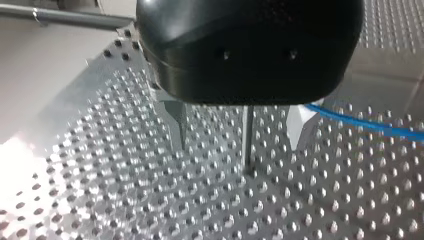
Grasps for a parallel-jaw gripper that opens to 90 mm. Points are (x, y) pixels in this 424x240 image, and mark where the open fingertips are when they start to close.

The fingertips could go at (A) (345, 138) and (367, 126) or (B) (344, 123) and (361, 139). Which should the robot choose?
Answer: B

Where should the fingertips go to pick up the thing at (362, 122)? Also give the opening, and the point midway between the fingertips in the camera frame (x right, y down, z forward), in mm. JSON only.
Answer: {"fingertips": [[342, 123], [372, 143]], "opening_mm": 33, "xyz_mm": [138, 4, 296]}

